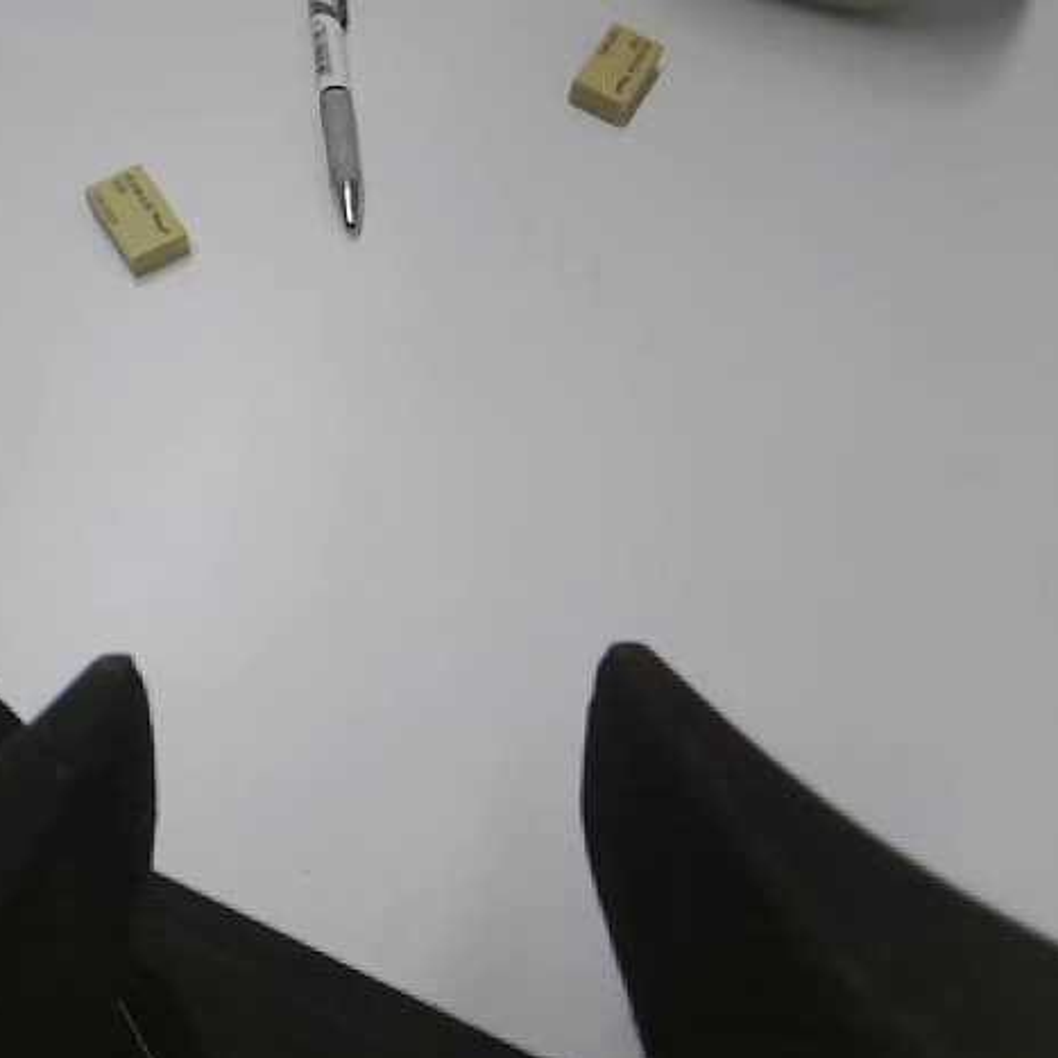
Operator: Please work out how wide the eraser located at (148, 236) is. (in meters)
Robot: 0.022 meters
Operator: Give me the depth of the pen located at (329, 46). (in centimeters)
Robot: 39.5 centimeters
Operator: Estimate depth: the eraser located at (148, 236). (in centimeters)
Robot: 36.0 centimeters
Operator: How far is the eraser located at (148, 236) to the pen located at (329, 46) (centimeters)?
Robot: 10.1 centimeters
